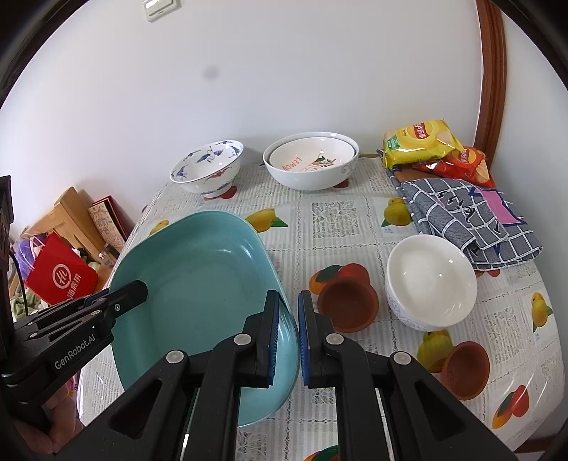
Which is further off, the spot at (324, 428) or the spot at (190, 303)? the spot at (324, 428)
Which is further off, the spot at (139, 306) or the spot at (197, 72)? the spot at (197, 72)
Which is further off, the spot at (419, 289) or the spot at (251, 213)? the spot at (251, 213)
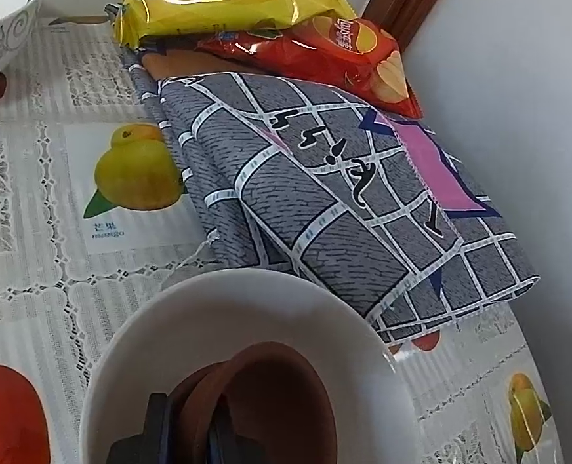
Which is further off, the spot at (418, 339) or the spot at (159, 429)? the spot at (418, 339)
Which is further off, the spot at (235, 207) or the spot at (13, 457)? the spot at (235, 207)
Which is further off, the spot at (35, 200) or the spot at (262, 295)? the spot at (35, 200)
